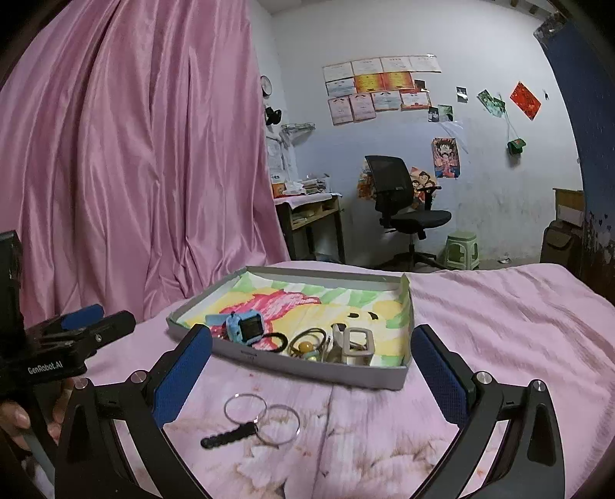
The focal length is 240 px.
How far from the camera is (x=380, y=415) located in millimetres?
175

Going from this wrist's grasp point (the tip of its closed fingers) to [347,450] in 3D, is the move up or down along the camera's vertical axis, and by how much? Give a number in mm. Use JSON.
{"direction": "down", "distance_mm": 117}

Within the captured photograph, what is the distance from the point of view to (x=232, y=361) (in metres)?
0.275

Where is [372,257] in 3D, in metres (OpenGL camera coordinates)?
(0.595, 0.015, -2.180)

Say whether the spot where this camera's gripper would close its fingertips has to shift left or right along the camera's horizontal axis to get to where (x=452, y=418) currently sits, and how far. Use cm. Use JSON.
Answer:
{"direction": "right", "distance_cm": 4.8}

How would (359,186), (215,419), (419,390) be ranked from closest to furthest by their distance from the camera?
(215,419), (419,390), (359,186)

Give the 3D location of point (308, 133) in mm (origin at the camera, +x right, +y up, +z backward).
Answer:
(-8, 1219, -2055)

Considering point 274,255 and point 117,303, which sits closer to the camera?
point 117,303

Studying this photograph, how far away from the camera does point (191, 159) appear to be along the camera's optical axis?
0.880 m

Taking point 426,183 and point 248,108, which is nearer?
point 248,108

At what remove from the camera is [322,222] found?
2.234 metres

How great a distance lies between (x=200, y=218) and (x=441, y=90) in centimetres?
223.5

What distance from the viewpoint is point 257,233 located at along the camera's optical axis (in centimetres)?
109.5

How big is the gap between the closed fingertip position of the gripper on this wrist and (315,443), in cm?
12.7

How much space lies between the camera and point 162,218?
809mm

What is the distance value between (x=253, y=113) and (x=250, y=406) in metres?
1.344

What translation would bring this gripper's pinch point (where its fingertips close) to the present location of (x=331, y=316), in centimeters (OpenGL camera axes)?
(3.4, -5.6, -24.0)

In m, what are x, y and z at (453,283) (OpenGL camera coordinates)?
(0.308, -0.053, -0.436)

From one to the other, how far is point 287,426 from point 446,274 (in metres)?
0.486

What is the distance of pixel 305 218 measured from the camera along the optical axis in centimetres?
134.0

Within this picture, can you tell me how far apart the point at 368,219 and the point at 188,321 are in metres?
1.961

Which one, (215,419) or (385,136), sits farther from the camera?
(385,136)

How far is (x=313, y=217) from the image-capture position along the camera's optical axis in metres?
1.472

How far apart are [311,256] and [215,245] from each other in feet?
4.565

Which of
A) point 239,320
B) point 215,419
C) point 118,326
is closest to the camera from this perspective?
point 118,326

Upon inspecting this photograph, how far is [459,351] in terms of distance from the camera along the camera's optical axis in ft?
0.793

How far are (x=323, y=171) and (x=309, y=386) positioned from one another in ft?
6.987
